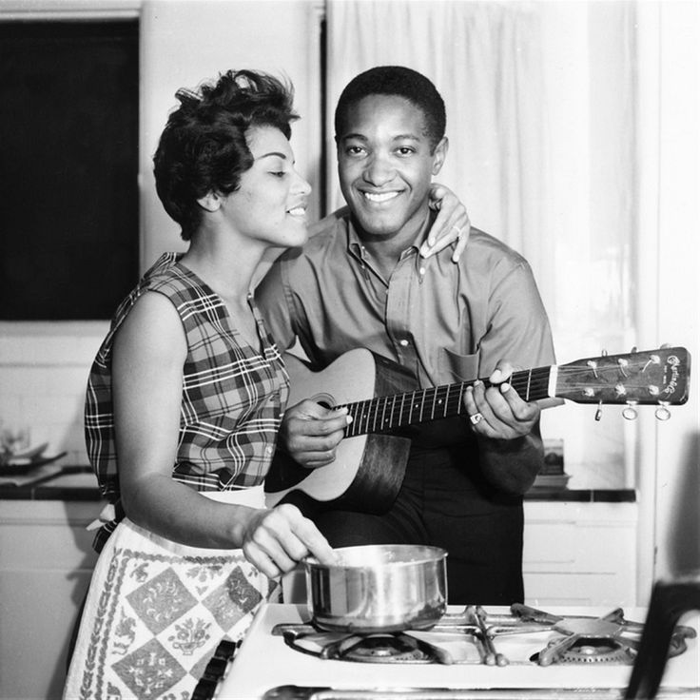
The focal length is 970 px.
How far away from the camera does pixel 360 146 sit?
7.96ft

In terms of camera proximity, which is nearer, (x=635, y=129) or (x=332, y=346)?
(x=332, y=346)

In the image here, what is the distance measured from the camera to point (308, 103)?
328cm

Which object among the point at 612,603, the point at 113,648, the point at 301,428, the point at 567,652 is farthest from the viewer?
the point at 612,603

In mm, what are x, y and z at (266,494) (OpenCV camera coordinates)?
(-217, 376, 2525)

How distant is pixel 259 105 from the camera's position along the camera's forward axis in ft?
6.56

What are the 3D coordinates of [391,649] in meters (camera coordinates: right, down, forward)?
(0.05, 0.37, 1.18)

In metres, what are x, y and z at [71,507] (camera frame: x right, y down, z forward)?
(-0.87, 0.49, 3.03)

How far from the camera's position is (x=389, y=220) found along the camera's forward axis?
94.8 inches

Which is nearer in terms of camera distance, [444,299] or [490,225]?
[444,299]

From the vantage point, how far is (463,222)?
2.44m

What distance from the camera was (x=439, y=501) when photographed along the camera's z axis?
2410 mm

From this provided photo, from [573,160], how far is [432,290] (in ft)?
3.53

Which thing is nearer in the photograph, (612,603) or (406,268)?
(406,268)

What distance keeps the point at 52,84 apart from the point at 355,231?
5.18ft

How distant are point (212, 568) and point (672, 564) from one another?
1908 mm

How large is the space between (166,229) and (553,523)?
160 cm

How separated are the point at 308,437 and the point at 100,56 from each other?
1842 millimetres

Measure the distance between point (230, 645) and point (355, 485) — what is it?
1.13 m

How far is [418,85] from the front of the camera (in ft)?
8.06

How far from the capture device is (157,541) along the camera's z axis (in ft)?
5.46

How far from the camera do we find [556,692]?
1.03 metres

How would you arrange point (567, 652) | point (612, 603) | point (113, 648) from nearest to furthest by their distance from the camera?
1. point (567, 652)
2. point (113, 648)
3. point (612, 603)
